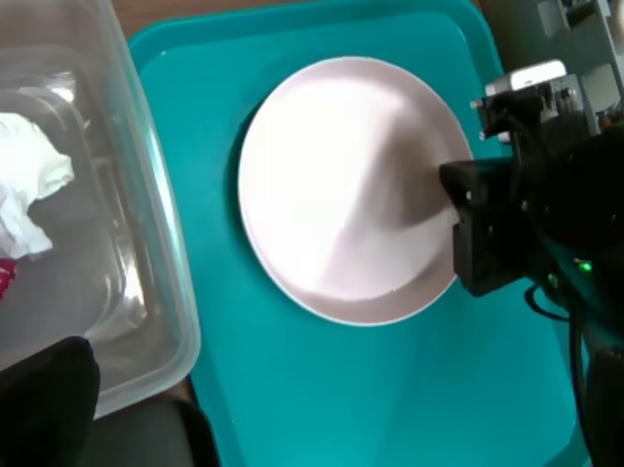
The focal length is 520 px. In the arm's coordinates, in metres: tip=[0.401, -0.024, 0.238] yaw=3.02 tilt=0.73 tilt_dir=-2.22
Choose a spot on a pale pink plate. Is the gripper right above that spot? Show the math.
Pale pink plate: pixel (329, 191)
Where the gripper would land: (206, 308)
Error right in the image ≈ 0.097 m
Error up in the image ≈ 0.071 m
Image right, in the arm's axes = (cos(yaw), sin(yaw)) = (cos(3.02), sin(3.02)) = (-0.993, 0.121)
Image up, in the arm's axes = (-sin(yaw), cos(yaw)) = (-0.121, -0.993)
Move = error right × image right + error up × image up = 0.097 × (-0.993, 0.121) + 0.071 × (-0.121, -0.993) = (-0.105, -0.059) m
Goal = tip + move = (0.401, -0.024) + (-0.105, -0.059) = (0.296, -0.083) m
Length of the move = √((-0.105)² + (-0.059)²) = 0.120 m
Lined up (within 0.02 m)? 0.120 ≥ 0.02, so no
